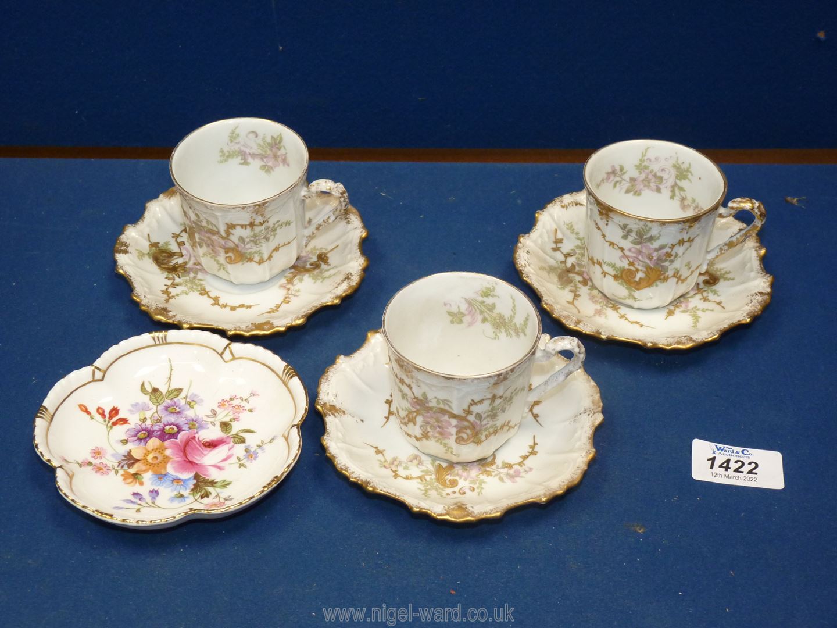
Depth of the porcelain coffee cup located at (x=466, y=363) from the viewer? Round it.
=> Approximately 59cm.
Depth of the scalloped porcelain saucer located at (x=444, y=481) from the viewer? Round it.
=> Approximately 56cm.
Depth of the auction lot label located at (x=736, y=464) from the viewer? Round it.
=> Approximately 58cm.
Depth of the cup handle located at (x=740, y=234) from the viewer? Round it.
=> Approximately 62cm.
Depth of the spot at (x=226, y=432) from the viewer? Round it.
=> Approximately 58cm.
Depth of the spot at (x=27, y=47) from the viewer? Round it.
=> Approximately 75cm.
